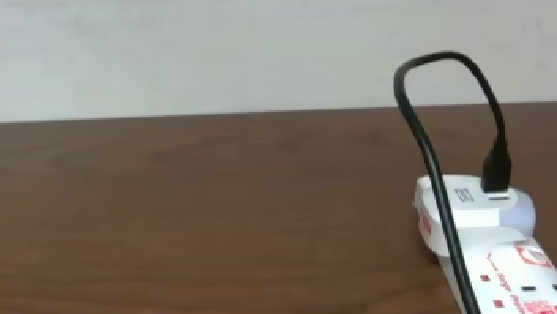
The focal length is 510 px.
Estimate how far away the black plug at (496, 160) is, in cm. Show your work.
Real size ≈ 3.3 cm
Endpoints: (496, 141), (496, 191)
Size in pixels = 191 − 141 = 50 px
Depth = focal length × real size / size in pixels = 510 × 3.3 / 50 = 33.7 cm
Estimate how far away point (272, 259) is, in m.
0.38
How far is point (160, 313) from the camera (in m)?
0.34
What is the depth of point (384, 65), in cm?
59.1
